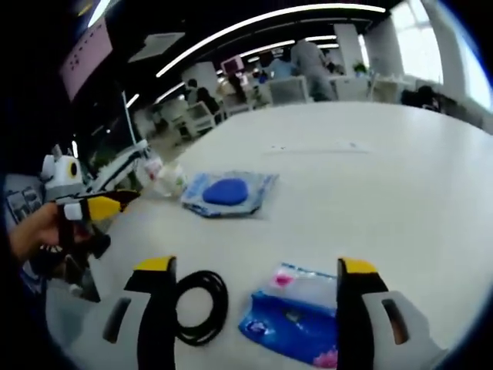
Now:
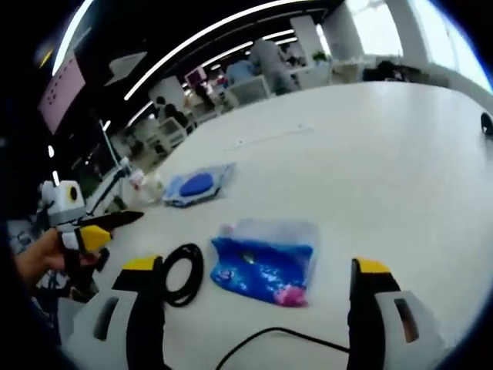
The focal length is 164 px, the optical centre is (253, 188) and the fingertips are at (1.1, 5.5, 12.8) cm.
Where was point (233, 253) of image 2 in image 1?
[274, 309]
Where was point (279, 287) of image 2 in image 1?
[321, 350]
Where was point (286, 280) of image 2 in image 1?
[330, 345]
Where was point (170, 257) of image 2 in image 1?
[185, 281]
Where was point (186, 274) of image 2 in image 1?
[205, 312]
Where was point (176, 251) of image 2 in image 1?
[192, 276]
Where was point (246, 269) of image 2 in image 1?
[287, 327]
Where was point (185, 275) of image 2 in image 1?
[203, 312]
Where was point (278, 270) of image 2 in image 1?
[324, 334]
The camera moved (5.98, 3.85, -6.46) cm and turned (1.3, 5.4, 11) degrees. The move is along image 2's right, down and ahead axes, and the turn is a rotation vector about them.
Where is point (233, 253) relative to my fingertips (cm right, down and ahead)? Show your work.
Match in image 1: (274, 309)
Lens distortion: too large to triangulate
Estimated depth ≈ 20.3 cm
Right of the camera ≈ -2.7 cm
Down from the camera ≈ 8.6 cm
From the fingertips = (right, down, depth) - fingertips = (-2.7, 8.6, 20.3) - (1.1, 5.5, 12.8) = (-3.8, 3.1, 7.5) cm
Would the fingertips close on that exact spot? no
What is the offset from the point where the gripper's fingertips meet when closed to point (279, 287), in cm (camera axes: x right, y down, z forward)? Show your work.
Match in image 1: (321, 350)
Lens distortion: too large to triangulate
Estimated depth ≈ 15.6 cm
Right of the camera ≈ 2.8 cm
Down from the camera ≈ 10.9 cm
From the fingertips = (right, down, depth) - fingertips = (2.8, 10.9, 15.6) - (1.1, 5.5, 12.8) = (1.7, 5.4, 2.8) cm
Would the fingertips close on that exact spot? no
